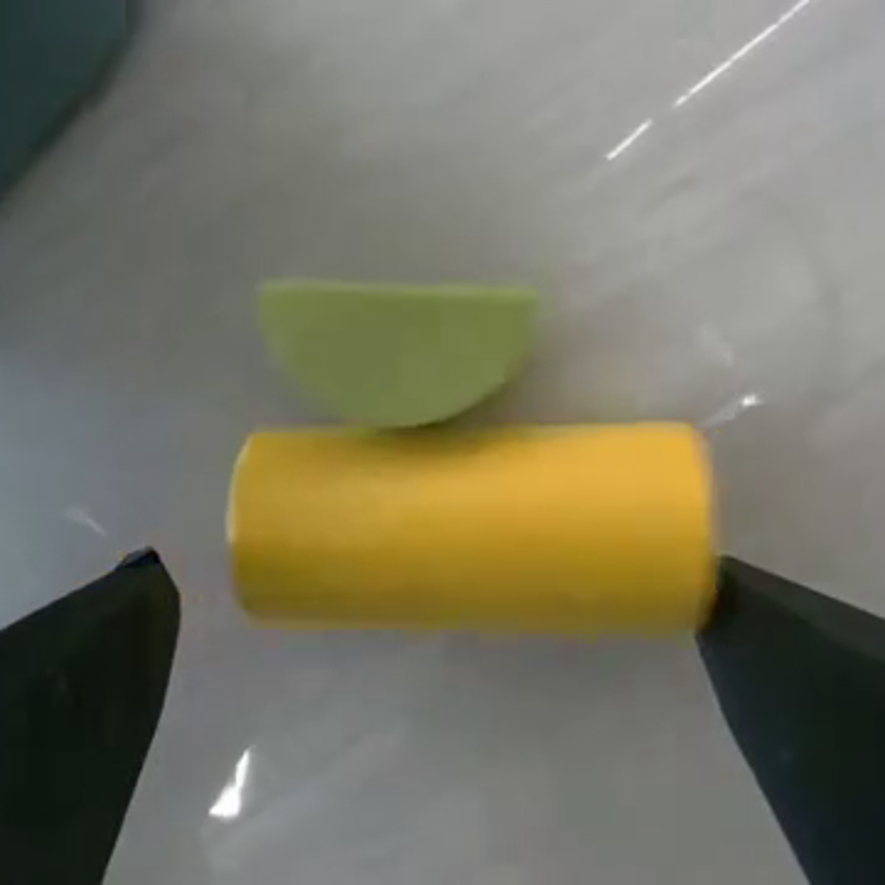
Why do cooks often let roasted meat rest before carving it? So it keeps its juices
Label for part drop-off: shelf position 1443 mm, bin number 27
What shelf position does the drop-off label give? 1443 mm
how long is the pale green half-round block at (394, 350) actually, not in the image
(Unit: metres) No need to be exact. 0.04 metres or so.
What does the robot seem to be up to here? Grasping a block
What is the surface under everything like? It is grey and glossy, with faint streaks and a few bright glints of light.
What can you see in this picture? A yellow cylinder, a green half-round block, two dark gripper fingers and a dark teal object in the corner, all over a shiny grey surface.
